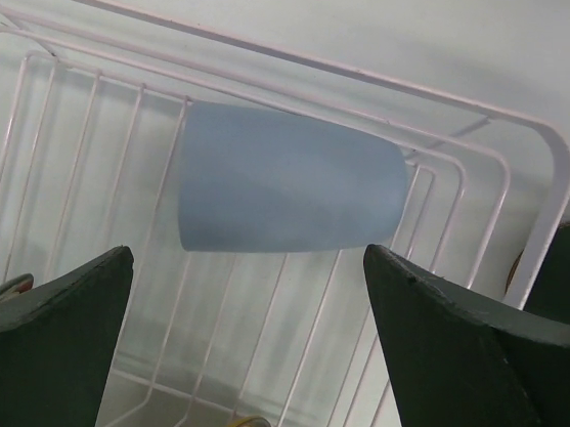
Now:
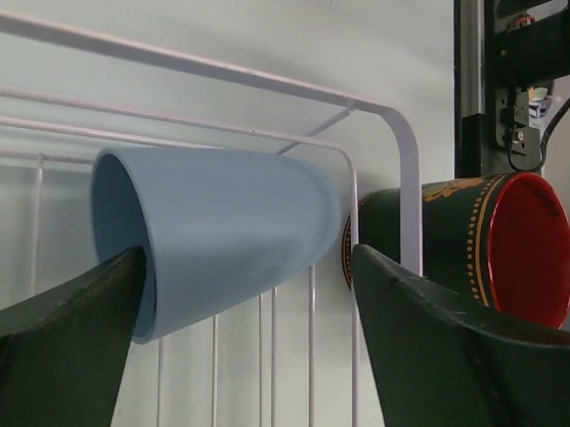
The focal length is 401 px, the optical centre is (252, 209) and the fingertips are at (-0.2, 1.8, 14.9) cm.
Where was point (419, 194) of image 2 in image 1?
[556, 220]
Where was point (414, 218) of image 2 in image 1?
[540, 243]
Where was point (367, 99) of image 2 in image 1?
[510, 112]
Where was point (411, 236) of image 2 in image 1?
[529, 259]
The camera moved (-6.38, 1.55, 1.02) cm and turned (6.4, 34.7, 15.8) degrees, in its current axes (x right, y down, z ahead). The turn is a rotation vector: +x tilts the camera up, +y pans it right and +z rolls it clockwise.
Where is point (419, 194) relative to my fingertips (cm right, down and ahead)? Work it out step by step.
Match in image 1: (556, 220)
Lens distortion: small
Without the rotation = (556, 220) rotated by (-6.4, -34.7, -15.8) degrees = (271, 222)
Parallax in x = 271 - 419 = -148 px
Pixels from centre = 271 - 252 = 19 px
Depth = (focal length * move right - pixels from centre * move ahead) / parallax = (401 * (-6.38) - 19 * 1.02) / (-148) = (-2558.38 - 19.38) / (-148) = -2577.76 / (-148) = 17.4 cm
Right of the camera = (x - centre x) * depth / focal length = (419 - 252) * 17.4 / 401 = 7.2 cm
Down from the camera = (y - centre y) * depth / focal length = (194 - 209) * 17.4 / 401 = -0.7 cm
From the fingertips = (right, down, depth) - fingertips = (7.2, -0.7, 17.4) - (-0.2, 1.8, 14.9) = (7.4, -2.5, 2.5) cm
Would the fingertips close on that exact spot? no
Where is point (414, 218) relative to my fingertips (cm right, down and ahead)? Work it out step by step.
Match in image 1: (540, 243)
Lens distortion: small
Without the rotation = (540, 243) rotated by (-6.4, -34.7, -15.8) degrees = (266, 243)
Parallax in x = 266 - 414 = -148 px
Pixels from centre = 266 - 252 = 14 px
Depth = (focal length * move right - pixels from centre * move ahead) / parallax = (401 * (-6.38) - 14 * 1.02) / (-148) = (-2558.38 - 14.28) / (-148) = -2572.66 / (-148) = 17.4 cm
Right of the camera = (x - centre x) * depth / focal length = (414 - 252) * 17.4 / 401 = 7.0 cm
Down from the camera = (y - centre y) * depth / focal length = (218 - 209) * 17.4 / 401 = 0.4 cm
From the fingertips = (right, down, depth) - fingertips = (7.0, 0.4, 17.4) - (-0.2, 1.8, 14.9) = (7.2, -1.4, 2.5) cm
Would the fingertips close on that exact spot? no
